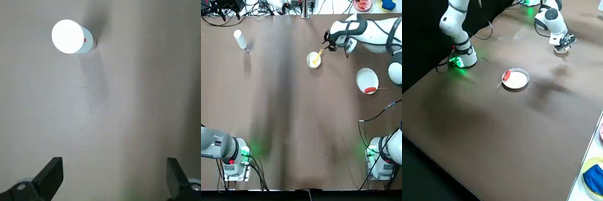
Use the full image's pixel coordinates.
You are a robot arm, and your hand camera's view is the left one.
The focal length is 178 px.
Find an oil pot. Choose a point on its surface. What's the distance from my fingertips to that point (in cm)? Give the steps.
Where the fingertips would meet: pixel (115, 160), depth ≈ 15.6 cm
Oil pot: pixel (71, 35), depth ≈ 32.3 cm
Forward = object depth - fingertip depth = 32.3 - 15.6 = 16.7 cm
Right of the fingertips ≈ -9.1 cm
Down from the fingertips ≈ -17.3 cm
Straight-line distance = √(forward² + right² + down²) = √(16.7² + (-9.1)² + (-17.3)²) = 25.7 cm
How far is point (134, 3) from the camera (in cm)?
47.1
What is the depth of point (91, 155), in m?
0.592
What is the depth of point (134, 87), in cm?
53.3
